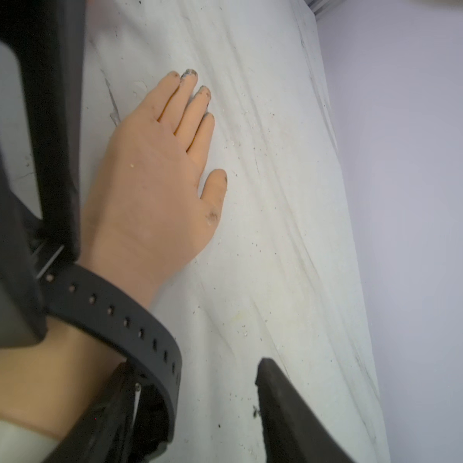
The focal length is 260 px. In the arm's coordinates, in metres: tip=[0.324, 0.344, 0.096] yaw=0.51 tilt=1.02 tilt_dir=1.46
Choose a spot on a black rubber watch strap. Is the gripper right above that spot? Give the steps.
Black rubber watch strap: at (82, 298)
Where the gripper would land: (183, 371)
Offset right in the picture ≈ -0.043 m
Offset up in the picture ≈ 0.023 m
Picture right, in the arm's axes = (cos(yaw), sin(yaw)) = (cos(0.51), sin(0.51)) = (0.873, 0.488)
Picture up, in the arm's axes = (-sin(yaw), cos(yaw)) = (-0.488, 0.873)
Move = offset right × picture right + offset up × picture up = -0.043 × (0.873, 0.488) + 0.023 × (-0.488, 0.873) = (-0.049, -0.001) m
New position = tip + move = (0.324, 0.344) + (-0.049, -0.001) = (0.275, 0.343) m
Distance to move = √((-0.049)² + (-0.001)²) = 0.049 m
Lined up (within 0.02 m)? 0.049 ≥ 0.02, so no
